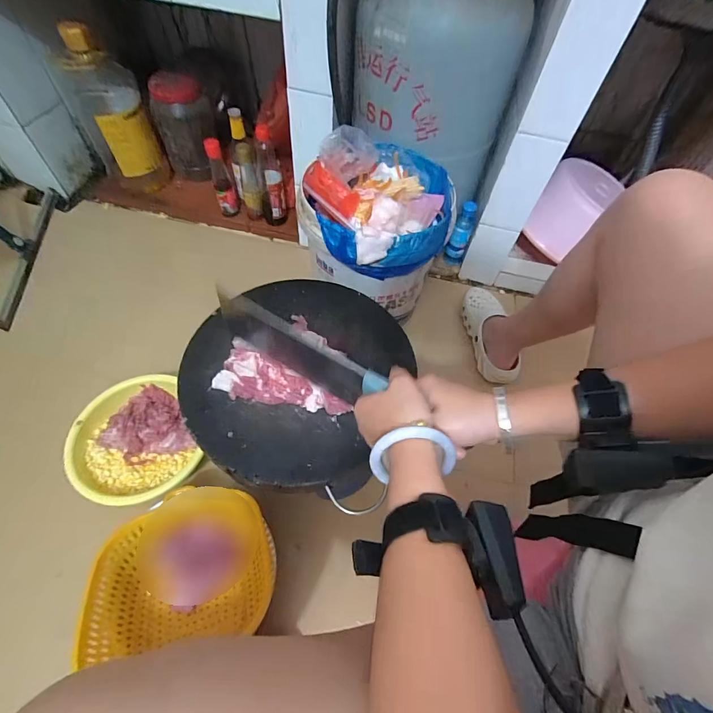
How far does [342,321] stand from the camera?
0.542 metres

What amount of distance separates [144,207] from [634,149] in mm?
1492

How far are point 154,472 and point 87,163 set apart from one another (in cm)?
103.6

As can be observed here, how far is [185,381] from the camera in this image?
1.558ft

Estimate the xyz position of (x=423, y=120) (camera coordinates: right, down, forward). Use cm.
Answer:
(12.5, -44.1, 69.1)

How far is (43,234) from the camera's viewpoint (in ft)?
3.132

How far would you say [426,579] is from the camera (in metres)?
0.217

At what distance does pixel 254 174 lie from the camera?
949mm

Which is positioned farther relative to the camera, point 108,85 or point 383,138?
point 108,85

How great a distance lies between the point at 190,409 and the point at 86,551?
73.0cm

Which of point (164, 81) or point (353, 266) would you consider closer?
point (353, 266)

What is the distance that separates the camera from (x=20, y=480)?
33.49 inches

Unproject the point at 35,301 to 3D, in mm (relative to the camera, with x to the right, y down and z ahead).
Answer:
(-761, -130, 879)

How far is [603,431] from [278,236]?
94.9cm

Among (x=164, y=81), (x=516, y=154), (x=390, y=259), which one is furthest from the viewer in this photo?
(x=164, y=81)

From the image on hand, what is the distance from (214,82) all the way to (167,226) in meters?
0.571

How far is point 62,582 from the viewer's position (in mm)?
828

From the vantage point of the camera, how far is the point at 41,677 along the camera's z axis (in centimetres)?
72.9

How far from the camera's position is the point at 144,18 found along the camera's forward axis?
995mm

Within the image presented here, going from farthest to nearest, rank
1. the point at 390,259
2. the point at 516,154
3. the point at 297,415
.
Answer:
the point at 516,154 > the point at 390,259 > the point at 297,415

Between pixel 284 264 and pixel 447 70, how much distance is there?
1.938 feet

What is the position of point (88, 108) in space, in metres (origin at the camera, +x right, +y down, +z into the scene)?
(-0.632, -0.586, 0.874)
